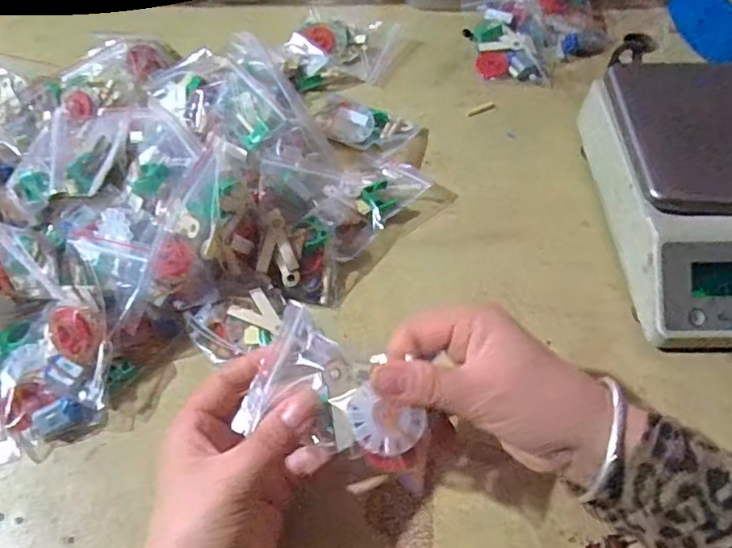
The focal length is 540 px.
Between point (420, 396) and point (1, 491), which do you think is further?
point (1, 491)

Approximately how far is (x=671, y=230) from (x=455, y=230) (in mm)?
162

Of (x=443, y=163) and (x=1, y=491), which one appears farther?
(x=443, y=163)

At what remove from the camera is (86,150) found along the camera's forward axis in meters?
0.419

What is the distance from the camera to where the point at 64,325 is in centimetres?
35.8

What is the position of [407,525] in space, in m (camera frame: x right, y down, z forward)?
(0.027, 0.160, 0.343)

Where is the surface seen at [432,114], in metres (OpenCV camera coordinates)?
(0.067, -0.160, 0.548)

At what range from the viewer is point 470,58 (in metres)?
0.581

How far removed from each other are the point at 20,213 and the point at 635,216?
1.579 feet

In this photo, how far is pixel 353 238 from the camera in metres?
0.449

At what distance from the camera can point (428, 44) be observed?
593 millimetres

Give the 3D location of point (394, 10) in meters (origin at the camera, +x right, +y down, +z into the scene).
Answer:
(0.031, -0.299, 0.621)

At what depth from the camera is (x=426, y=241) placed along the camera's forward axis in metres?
0.470

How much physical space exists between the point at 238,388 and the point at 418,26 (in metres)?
0.460

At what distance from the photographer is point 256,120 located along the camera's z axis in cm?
44.7

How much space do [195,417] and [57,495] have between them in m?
0.130

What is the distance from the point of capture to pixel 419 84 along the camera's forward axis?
568 millimetres

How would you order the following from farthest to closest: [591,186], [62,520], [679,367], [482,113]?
[482,113], [591,186], [679,367], [62,520]

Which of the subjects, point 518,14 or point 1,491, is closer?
point 1,491

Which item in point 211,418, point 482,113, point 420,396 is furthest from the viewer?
point 482,113

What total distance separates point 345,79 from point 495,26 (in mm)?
170

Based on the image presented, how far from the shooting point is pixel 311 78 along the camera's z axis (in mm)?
548

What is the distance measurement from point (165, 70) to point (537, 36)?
385 mm
